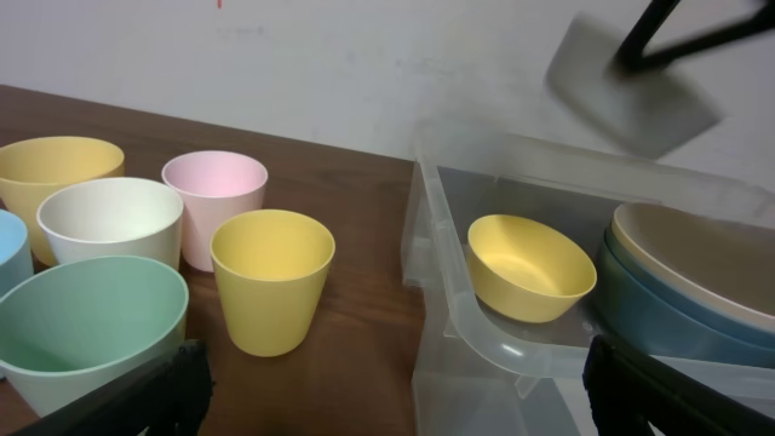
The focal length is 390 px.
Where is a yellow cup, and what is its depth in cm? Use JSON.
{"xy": [273, 246], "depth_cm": 29.2}
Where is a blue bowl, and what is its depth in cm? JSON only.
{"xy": [638, 315], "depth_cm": 32.4}
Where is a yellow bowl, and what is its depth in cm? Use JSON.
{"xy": [530, 268], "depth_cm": 40.9}
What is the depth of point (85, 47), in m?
0.531
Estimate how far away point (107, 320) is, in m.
0.226
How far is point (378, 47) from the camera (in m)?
0.532
